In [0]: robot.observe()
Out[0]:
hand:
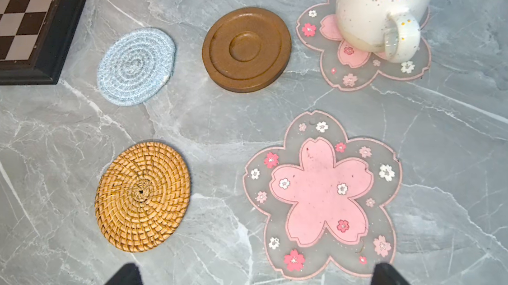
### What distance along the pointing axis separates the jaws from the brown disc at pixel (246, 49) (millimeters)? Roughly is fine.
300 millimeters

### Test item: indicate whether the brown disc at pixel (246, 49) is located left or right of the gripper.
Left

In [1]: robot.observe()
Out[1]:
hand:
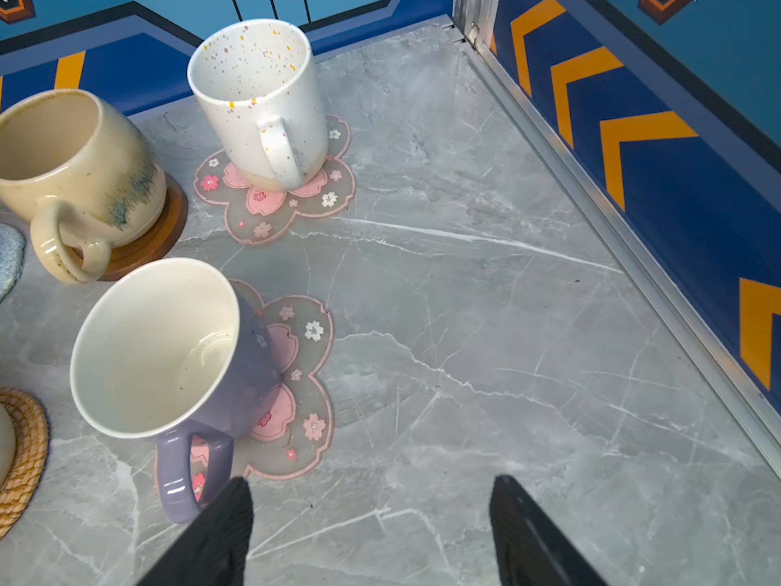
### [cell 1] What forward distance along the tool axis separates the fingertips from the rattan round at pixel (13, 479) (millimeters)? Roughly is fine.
101 millimeters

